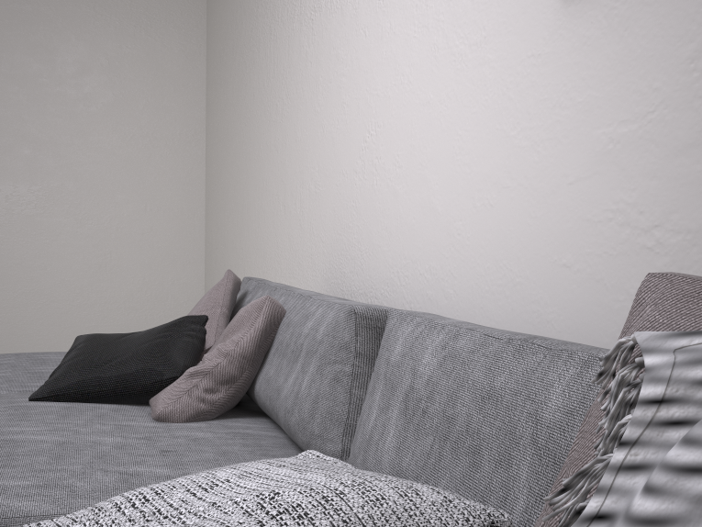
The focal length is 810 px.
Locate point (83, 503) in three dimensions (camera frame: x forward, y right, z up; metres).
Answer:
(1.34, -0.44, -0.40)

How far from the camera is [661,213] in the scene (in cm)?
118

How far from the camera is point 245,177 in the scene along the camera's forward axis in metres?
4.42

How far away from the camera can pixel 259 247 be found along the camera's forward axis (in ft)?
13.3

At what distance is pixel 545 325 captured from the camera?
1.47 meters

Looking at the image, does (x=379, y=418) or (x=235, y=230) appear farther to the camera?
(x=235, y=230)

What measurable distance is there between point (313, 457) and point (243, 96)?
369 cm

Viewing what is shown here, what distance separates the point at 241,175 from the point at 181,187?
1.59 meters

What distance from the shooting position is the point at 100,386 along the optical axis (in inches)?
79.5

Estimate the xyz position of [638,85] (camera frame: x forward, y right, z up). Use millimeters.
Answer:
(1230, 430, 266)

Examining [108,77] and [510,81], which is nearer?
[510,81]

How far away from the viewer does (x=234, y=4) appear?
4.81 meters

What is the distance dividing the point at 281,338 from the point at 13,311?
4364 millimetres

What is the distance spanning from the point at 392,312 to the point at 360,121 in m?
1.22

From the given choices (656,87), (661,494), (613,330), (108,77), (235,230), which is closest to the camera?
(661,494)

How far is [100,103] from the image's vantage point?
5.81 m

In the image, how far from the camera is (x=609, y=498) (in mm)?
456

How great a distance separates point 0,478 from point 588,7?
128 cm

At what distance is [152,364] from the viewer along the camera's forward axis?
80.1 inches

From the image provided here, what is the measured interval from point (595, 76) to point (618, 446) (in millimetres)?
989

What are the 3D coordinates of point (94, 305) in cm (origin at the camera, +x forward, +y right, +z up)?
(582, -184, -30)

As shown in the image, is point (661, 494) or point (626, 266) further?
point (626, 266)

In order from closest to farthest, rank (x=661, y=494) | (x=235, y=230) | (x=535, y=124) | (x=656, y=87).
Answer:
1. (x=661, y=494)
2. (x=656, y=87)
3. (x=535, y=124)
4. (x=235, y=230)
